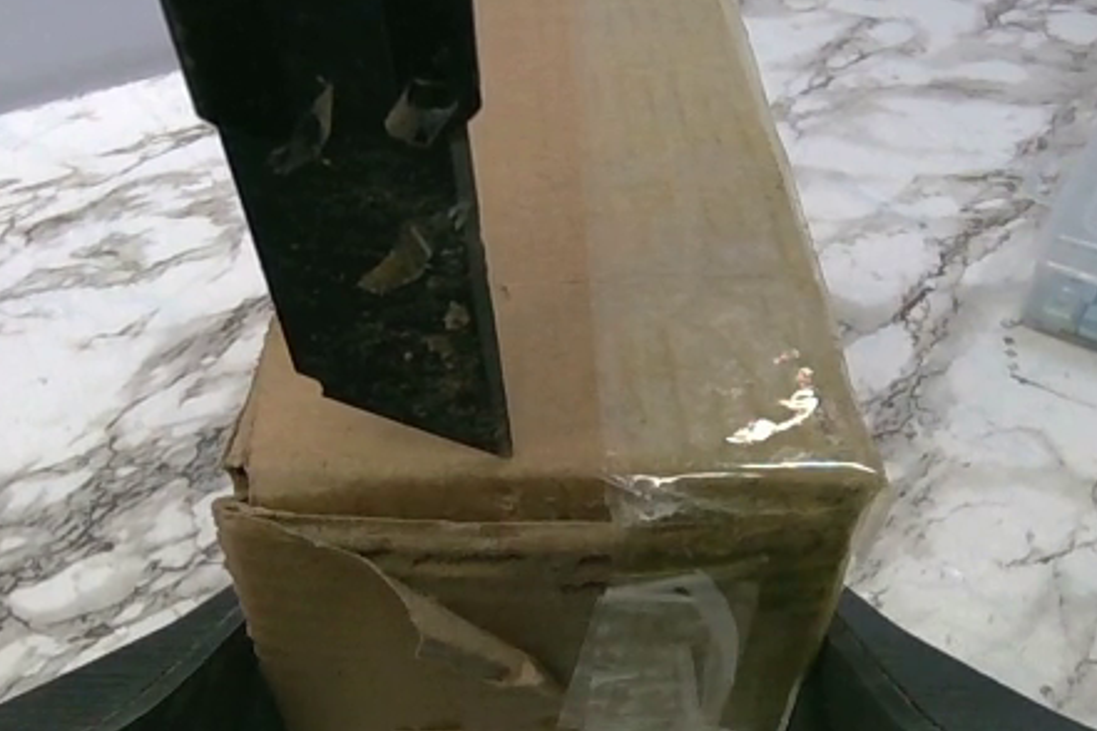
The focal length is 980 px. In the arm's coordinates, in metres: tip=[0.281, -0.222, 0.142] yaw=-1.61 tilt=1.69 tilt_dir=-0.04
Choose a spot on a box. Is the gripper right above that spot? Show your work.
Box: pixel (538, 655)
Going straight down, the gripper lands at: (543, 573)
Gap right in the picture ≈ 0.002 m
Gap up in the picture ≈ -0.039 m
Picture right, in the arm's axes = (cos(yaw), sin(yaw)) = (cos(-1.61), sin(-1.61)) = (-0.039, -0.999)
Picture up, in the arm's axes = (-sin(yaw), cos(yaw)) = (0.999, -0.039)
Move = gap right × picture right + gap up × picture up = 0.002 × (-0.039, -0.999) + (-0.039) × (0.999, -0.039) = (-0.039, 0.000) m
Goal = tip + move = (0.281, -0.222) + (-0.039, 0.000) = (0.242, -0.222) m
Length of the move = √((-0.039)² + 0.000²) = 0.039 m
Lined up (within 0.02 m)? 0.039 ≥ 0.02, so no
